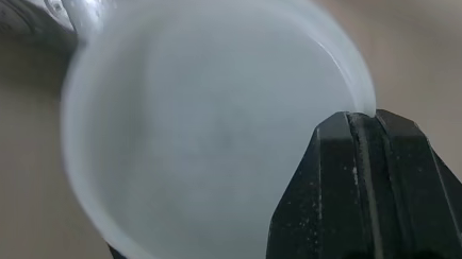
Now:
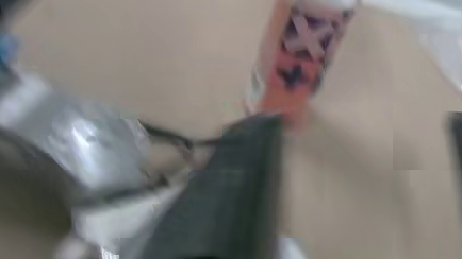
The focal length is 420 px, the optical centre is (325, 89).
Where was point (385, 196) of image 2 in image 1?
[454, 53]
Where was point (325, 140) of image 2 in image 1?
out of view
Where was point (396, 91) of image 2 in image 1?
out of view
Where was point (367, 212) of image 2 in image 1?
[433, 70]
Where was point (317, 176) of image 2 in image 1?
[374, 30]
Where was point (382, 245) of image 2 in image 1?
[449, 106]
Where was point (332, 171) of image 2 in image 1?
[392, 24]
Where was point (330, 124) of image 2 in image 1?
out of view
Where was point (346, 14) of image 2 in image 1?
out of view
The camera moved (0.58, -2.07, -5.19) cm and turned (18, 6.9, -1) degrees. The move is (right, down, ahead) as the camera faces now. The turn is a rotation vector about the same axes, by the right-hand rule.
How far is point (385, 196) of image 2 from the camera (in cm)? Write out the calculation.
Match in image 1: (454, 53)
Lens distortion: small
Corrected for the turn = (454, 53) rotated by (-18, -6.9, 1) degrees = (402, 188)
Disparity in x = 402 − 385 = 17 px
Pixels from centre = 402 − 325 = 77 px
Depth = (focal length × move right − pixels from centre × move ahead) ÷ disparity = (420 × 0.58 − 77 × (-5.19)) ÷ 17 = (243.6 − (-399.63)) ÷ 17 = 643.23 ÷ 17 = 37.8 cm
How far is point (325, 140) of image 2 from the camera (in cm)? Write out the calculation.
Match in image 1: out of view, so can't triangulate
Depth ≈ 40.8 cm
